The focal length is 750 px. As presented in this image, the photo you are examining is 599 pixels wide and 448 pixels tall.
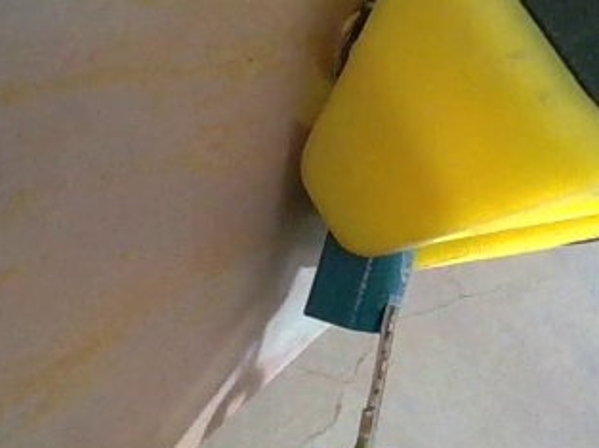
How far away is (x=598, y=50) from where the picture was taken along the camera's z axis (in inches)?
2.81

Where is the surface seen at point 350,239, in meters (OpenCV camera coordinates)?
(0.006, 0.002, 0.092)

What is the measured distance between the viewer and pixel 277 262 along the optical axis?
10.9cm

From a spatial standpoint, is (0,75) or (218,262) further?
(218,262)

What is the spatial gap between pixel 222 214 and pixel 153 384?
0.02 m

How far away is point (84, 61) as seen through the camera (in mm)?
67

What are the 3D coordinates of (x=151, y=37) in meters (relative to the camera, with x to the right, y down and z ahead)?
(-0.014, -0.018, 0.072)

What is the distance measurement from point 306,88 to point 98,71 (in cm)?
3.3

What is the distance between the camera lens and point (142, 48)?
0.235 feet

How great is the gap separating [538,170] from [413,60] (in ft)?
0.06

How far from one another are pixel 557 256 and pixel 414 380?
0.16 m

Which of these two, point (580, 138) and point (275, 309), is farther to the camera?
point (275, 309)

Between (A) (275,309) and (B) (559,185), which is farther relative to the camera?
(A) (275,309)

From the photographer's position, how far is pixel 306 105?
97 millimetres

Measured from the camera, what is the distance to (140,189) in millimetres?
80

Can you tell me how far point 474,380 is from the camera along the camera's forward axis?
0.975 feet

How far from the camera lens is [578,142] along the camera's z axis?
0.07 m

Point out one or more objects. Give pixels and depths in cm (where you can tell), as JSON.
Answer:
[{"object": "thin key", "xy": [376, 386]}, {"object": "small blue padlock", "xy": [357, 286], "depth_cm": 9.6}]
